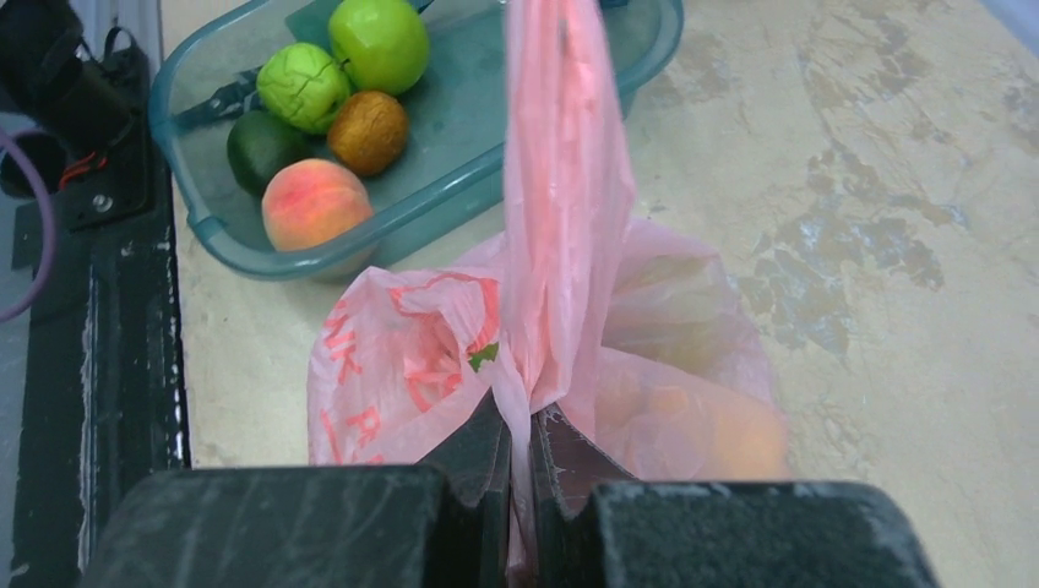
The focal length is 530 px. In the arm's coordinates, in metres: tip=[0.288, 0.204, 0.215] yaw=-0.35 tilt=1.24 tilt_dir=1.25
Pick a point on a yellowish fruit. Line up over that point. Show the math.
Yellowish fruit: at (369, 128)
Where the gripper would land: (522, 395)
Offset right in the picture ≈ -0.133 m
Offset up in the picture ≈ 0.246 m
Picture right, in the arm's axes = (cos(yaw), sin(yaw)) = (cos(-0.35), sin(-0.35)) = (0.939, -0.343)
Picture up, in the arm's axes = (-sin(yaw), cos(yaw)) = (0.343, 0.939)
Move = offset right × picture right + offset up × picture up = -0.133 × (0.939, -0.343) + 0.246 × (0.343, 0.939) = (-0.041, 0.277) m
New position = tip + move = (0.288, 0.204) + (-0.041, 0.277) = (0.247, 0.481) m
Distance to move = √((-0.041)² + 0.277²) = 0.280 m
Lined up before moving (within 0.02 m)? 0.280 ≥ 0.02, so no
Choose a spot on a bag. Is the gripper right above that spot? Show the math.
Bag: at (582, 317)
Where the gripper would land: (522, 395)
Offset right in the picture ≈ 0.018 m
Offset up in the picture ≈ 0.007 m
Picture right, in the arm's axes = (cos(yaw), sin(yaw)) = (cos(-0.35), sin(-0.35)) = (0.939, -0.343)
Picture up, in the arm's axes = (-sin(yaw), cos(yaw)) = (0.343, 0.939)
Move = offset right × picture right + offset up × picture up = 0.018 × (0.939, -0.343) + 0.007 × (0.343, 0.939) = (0.019, 0.000) m
New position = tip + move = (0.288, 0.204) + (0.019, 0.000) = (0.307, 0.204) m
Distance to move = √(0.019² + 0.000²) = 0.019 m
Lined up (within 0.02 m)? 0.019 < 0.02, so yes
